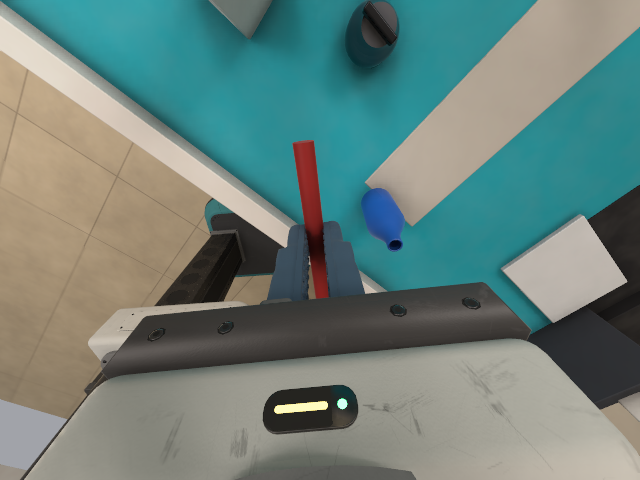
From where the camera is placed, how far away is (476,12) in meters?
0.25

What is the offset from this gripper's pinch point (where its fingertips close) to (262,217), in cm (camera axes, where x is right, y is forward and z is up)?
(-7.4, 15.8, 2.7)

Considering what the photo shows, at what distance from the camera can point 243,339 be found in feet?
0.22

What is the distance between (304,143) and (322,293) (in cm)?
10.3

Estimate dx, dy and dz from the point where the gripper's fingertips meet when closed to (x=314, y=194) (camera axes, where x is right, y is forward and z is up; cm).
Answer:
(0.0, -2.3, 2.4)

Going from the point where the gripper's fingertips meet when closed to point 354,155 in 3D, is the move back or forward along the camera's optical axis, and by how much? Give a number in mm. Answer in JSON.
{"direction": "forward", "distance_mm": 151}

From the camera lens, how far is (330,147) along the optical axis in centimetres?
31.0

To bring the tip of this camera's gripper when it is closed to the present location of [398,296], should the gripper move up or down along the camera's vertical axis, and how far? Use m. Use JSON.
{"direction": "down", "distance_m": 0.020}

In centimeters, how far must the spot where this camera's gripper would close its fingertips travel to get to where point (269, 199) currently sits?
19.7

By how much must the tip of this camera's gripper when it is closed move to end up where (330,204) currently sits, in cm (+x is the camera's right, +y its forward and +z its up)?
(1.8, 18.3, 4.8)

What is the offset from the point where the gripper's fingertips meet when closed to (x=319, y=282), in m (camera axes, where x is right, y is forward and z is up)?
(0.003, 0.007, -0.033)

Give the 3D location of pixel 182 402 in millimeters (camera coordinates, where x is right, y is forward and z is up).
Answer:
(-30, 52, -35)

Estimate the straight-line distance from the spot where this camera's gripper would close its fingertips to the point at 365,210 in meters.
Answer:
0.16

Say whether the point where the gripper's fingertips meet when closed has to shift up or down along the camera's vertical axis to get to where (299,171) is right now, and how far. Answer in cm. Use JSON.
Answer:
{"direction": "up", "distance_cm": 3.6}

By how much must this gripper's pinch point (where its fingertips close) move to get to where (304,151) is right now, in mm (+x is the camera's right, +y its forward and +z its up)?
(-5, -35, 44)

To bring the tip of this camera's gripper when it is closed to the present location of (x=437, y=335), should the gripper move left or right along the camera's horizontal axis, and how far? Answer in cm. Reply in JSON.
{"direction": "right", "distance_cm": 3.3}

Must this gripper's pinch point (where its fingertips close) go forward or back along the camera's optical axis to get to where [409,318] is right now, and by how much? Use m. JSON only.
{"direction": "back", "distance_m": 0.097}

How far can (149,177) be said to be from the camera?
1266mm
